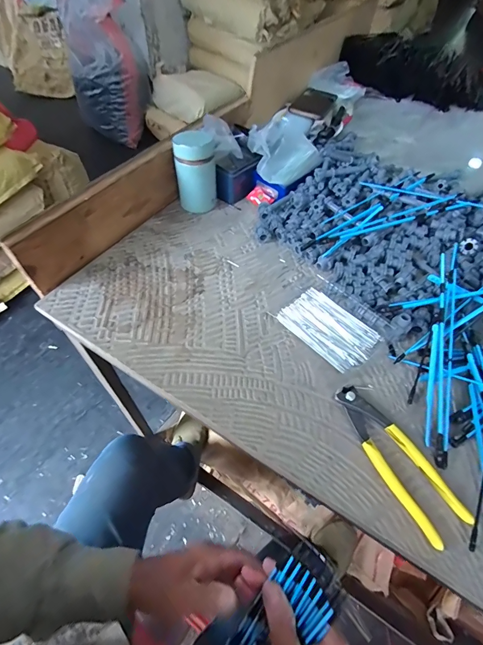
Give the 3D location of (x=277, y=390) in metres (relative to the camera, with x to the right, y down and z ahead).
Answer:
(0.043, 0.081, 0.409)

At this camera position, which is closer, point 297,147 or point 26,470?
point 297,147

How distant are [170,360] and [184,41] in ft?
7.770

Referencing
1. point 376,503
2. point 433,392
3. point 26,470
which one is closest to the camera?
point 376,503

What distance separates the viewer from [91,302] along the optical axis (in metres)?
0.481

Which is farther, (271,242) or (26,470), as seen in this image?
(26,470)

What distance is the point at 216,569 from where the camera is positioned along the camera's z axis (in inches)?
12.66

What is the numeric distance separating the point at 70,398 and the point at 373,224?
3.595 feet

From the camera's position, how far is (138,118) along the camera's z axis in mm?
2109

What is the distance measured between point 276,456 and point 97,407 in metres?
0.961

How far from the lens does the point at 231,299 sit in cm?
49.3

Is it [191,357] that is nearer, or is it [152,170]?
[191,357]

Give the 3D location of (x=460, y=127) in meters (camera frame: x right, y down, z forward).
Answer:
(0.512, -0.457, 0.807)

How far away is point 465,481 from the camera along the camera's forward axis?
35.4cm

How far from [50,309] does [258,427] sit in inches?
12.68

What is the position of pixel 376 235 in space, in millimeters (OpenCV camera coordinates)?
(207, -133, 530)

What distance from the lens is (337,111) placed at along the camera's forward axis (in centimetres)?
75.3

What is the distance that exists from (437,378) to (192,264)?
0.364 metres

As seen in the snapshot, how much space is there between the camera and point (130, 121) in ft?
6.939

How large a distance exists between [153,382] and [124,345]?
67 mm

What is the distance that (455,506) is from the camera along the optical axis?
326 mm

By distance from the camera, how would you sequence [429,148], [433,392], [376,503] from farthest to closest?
[429,148], [433,392], [376,503]

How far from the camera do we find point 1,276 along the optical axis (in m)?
1.302
